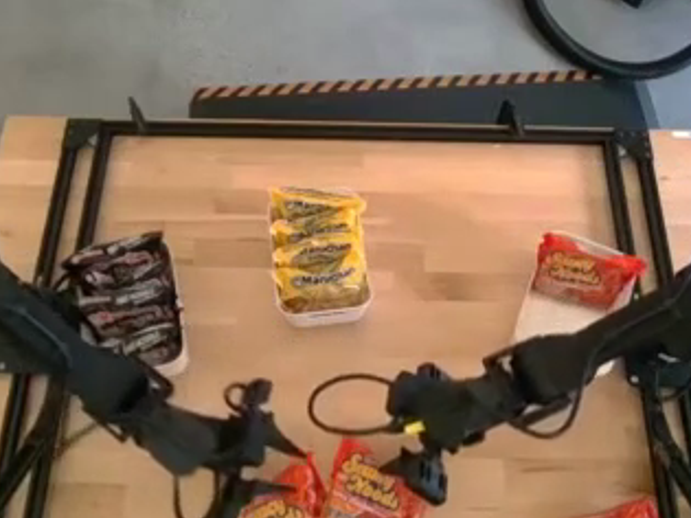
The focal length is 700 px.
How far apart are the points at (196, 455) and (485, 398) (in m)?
0.304
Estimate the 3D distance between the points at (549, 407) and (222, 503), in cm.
37.6
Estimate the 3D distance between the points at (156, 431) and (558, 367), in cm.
41.9
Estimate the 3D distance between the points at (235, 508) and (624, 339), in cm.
45.7
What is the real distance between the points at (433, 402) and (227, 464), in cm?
24.3
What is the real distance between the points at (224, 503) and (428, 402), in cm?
25.9
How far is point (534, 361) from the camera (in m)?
0.744
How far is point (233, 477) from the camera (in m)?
0.822
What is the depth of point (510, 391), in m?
0.745
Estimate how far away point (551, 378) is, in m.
0.732
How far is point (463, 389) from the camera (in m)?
0.725
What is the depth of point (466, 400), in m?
0.715
